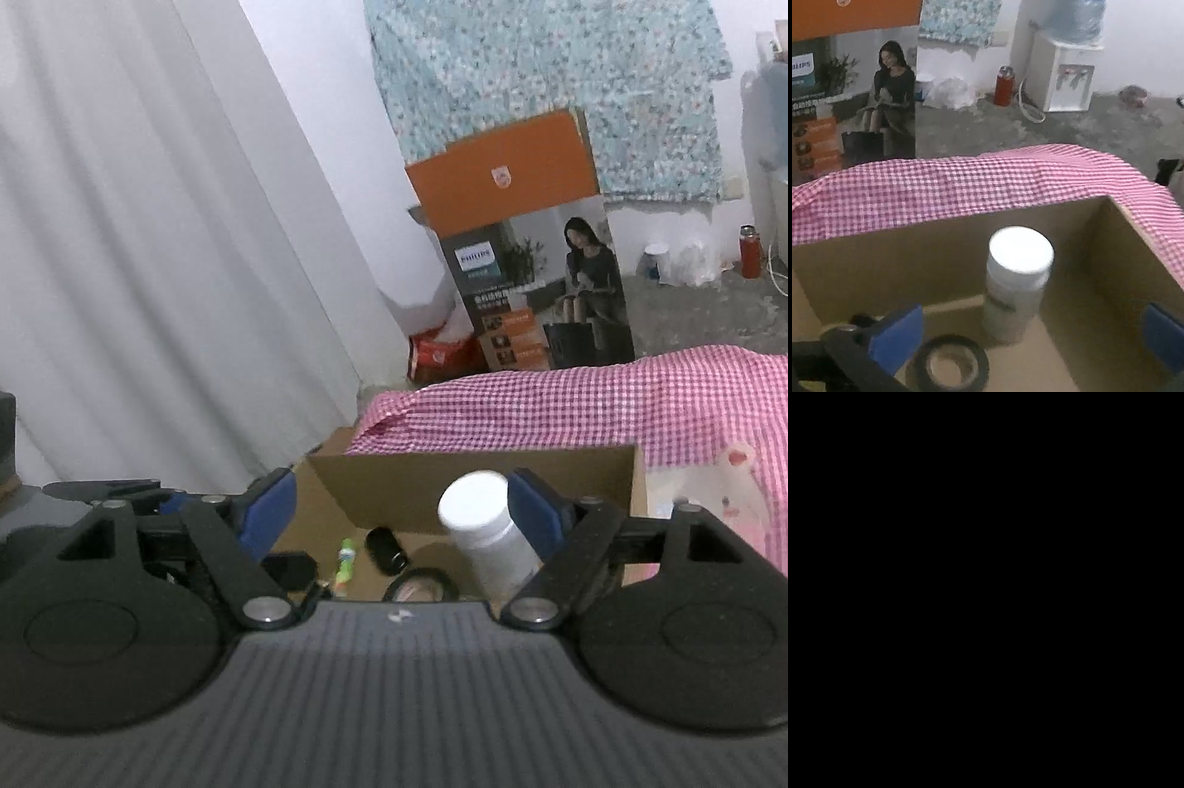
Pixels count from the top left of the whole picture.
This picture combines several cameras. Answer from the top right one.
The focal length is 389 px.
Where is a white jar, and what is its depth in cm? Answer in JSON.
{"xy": [1017, 289], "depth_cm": 30.6}
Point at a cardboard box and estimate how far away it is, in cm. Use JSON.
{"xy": [1139, 247], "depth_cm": 34.4}
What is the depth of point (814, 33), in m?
0.820
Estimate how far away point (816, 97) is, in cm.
94.2
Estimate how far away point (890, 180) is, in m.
0.473
